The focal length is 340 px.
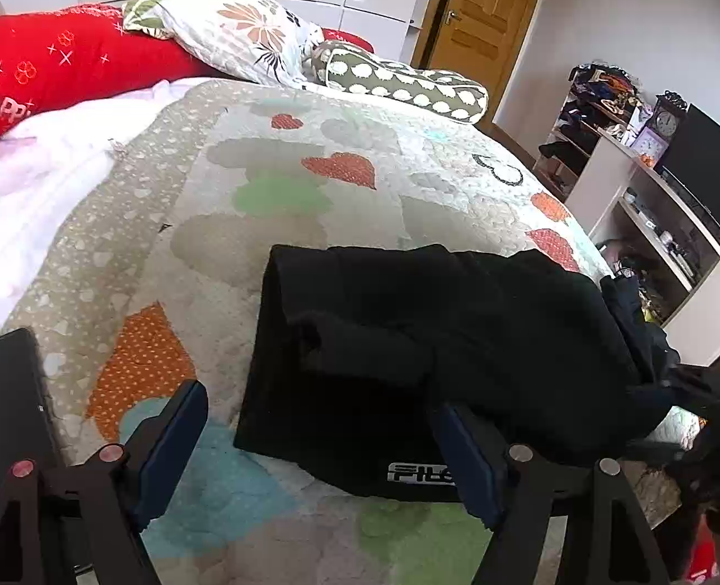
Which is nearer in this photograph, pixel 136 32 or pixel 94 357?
pixel 94 357

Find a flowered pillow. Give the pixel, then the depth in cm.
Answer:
(244,34), 48.7 cm

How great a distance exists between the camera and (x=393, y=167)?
431 millimetres

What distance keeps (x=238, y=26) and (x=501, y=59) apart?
2917mm

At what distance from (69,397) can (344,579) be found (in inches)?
7.02

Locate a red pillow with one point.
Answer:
(0, 83)

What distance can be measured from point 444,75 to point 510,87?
263.3 centimetres

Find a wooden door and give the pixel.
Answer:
(486, 12)

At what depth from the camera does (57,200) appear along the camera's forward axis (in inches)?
8.92

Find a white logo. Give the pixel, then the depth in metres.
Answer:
(420, 474), 0.157 metres

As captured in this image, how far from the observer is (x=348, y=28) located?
1622 mm

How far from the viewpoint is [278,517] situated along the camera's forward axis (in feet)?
0.448

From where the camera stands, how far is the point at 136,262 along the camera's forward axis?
0.702 ft

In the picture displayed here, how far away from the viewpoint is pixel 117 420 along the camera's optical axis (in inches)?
5.45

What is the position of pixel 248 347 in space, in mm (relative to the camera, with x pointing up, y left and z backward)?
(-34, 67, -199)

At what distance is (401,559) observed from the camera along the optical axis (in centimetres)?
13.7

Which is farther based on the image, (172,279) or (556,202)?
(556,202)

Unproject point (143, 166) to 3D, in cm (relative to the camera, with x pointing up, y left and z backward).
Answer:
(13.7, 22.8, -29.5)

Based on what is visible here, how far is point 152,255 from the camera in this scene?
22.2 centimetres

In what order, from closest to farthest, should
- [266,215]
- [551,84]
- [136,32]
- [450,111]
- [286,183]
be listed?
[266,215] < [286,183] < [136,32] < [450,111] < [551,84]

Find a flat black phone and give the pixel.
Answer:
(0,405)

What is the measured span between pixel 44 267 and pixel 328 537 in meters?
0.274
